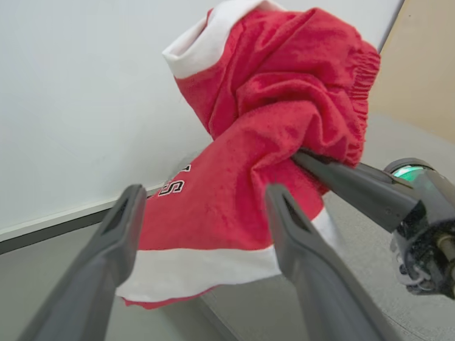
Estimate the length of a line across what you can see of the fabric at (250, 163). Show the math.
Real size ~ 17.4 cm
Endpoints: (227, 283), (281, 7)
Size in the image = sqrt((281 - 227)**2 + (283 - 7)**2) = 281 px
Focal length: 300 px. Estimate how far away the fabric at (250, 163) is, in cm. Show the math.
Depth = focal length * real size / size in the image = 300 * 17.4 / 281 = 18.6 cm
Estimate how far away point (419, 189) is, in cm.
17.7
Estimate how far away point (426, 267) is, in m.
0.162
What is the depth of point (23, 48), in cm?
51.5
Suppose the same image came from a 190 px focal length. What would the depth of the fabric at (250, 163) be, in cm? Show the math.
Depth = focal length * real size / size in the image = 190 * 17.4 / 281 = 11.8 cm
